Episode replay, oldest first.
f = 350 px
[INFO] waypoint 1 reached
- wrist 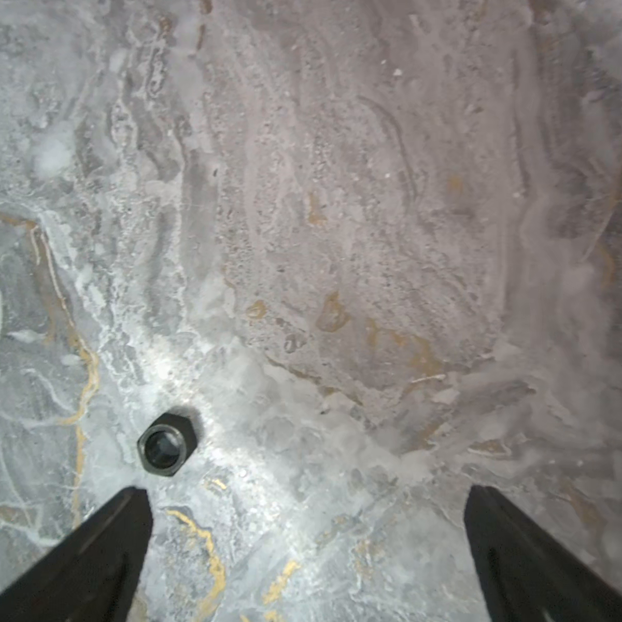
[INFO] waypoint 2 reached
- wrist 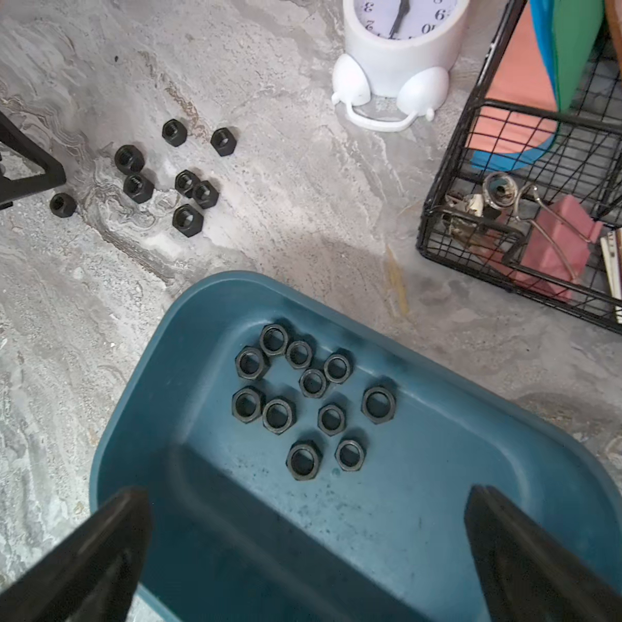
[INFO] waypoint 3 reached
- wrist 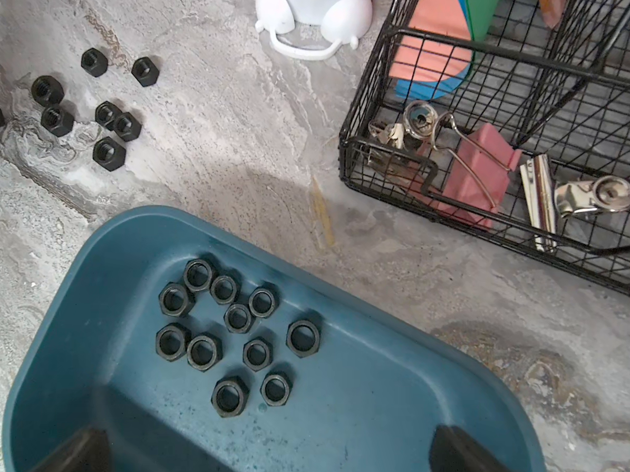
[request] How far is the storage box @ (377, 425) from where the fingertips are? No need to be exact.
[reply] 144 mm from the fingertips.
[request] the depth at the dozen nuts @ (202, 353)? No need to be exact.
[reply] It's 234 mm away.
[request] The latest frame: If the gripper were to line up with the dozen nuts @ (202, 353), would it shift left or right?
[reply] Left, that's it.
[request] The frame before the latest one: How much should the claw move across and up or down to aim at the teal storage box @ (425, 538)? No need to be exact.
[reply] Needs 67 mm right and 122 mm down to point at the teal storage box @ (425, 538).
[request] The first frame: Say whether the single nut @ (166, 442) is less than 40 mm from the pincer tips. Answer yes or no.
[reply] No.
